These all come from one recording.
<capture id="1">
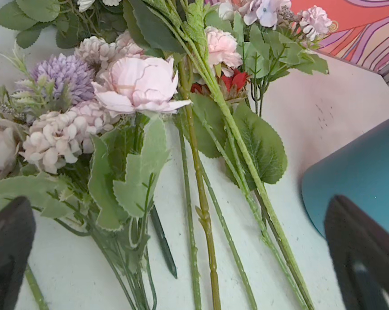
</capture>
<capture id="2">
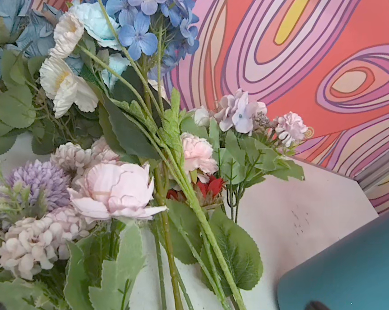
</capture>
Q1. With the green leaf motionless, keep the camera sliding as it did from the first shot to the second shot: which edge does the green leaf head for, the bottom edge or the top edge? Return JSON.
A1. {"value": "the bottom edge"}

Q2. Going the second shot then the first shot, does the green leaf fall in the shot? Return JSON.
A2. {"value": "no"}

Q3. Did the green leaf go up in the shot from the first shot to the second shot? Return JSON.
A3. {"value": "no"}

